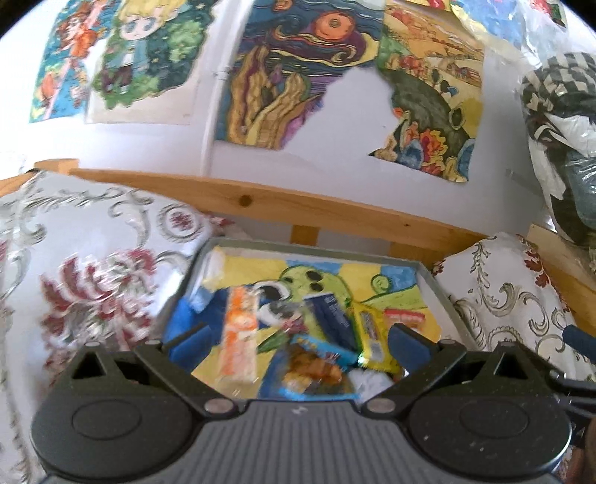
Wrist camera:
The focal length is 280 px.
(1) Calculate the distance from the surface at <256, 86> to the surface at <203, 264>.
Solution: 33.3 centimeters
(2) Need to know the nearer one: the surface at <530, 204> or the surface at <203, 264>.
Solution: The surface at <203, 264>
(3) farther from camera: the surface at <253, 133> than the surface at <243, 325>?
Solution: Yes
